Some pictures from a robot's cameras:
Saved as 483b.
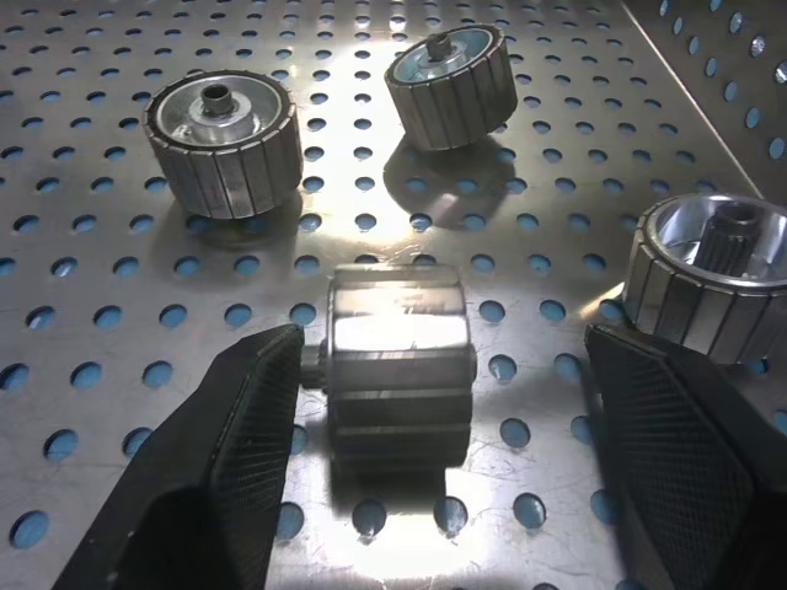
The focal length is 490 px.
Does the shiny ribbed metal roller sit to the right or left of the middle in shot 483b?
Left.
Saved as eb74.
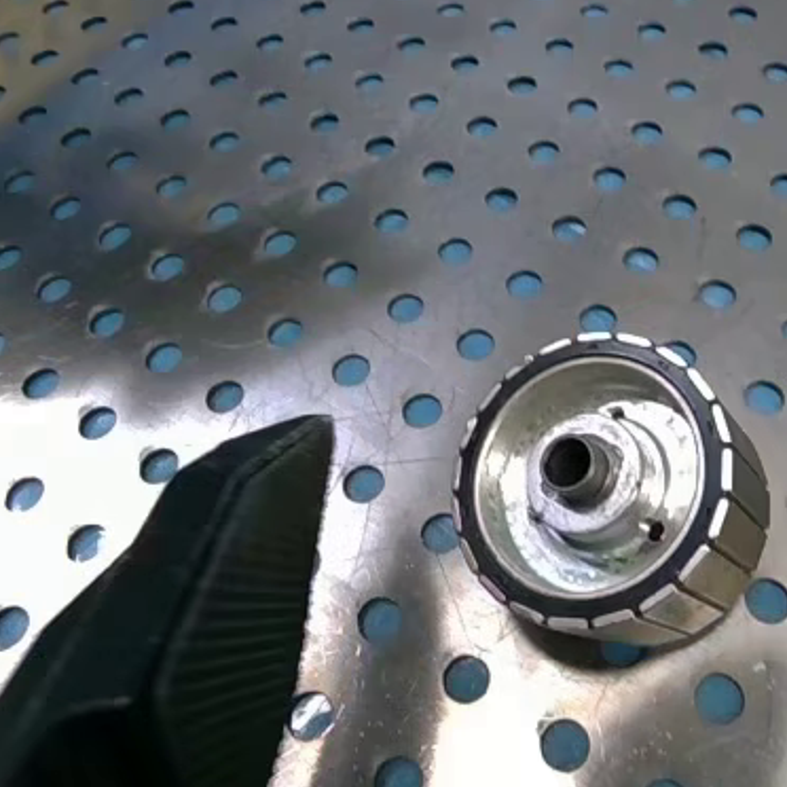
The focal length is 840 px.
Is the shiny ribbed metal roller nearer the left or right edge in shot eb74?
Right.
